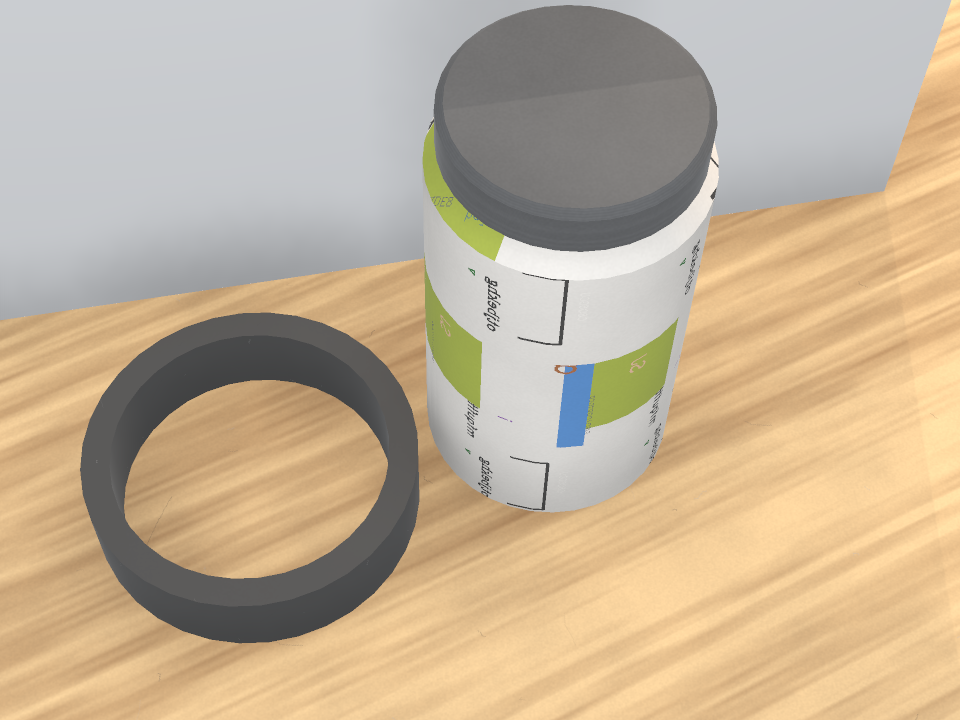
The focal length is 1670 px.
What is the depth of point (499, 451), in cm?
44.6
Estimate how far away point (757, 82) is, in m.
0.481
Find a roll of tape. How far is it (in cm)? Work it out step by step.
Position in the image: (215, 367)
Edges: (81, 482), (418, 473)
Span in pixels = √((418 − 81)² + (482 − 473)²) = 337 px
Real span ≈ 9.1 cm
Depth = focal length × real span ÷ span in pixels = 1670 × 9.1 ÷ 337 = 45.1 cm
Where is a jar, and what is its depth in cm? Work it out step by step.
Position in the image: (562, 250)
Edges: (424, 228), (694, 286)
Span in pixels = √((694 − 424)² + (286 − 228)²) = 276 px
Real span ≈ 6.7 cm
Depth = focal length × real span ÷ span in pixels = 1670 × 6.7 ÷ 276 = 40.5 cm
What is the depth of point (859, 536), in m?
0.472
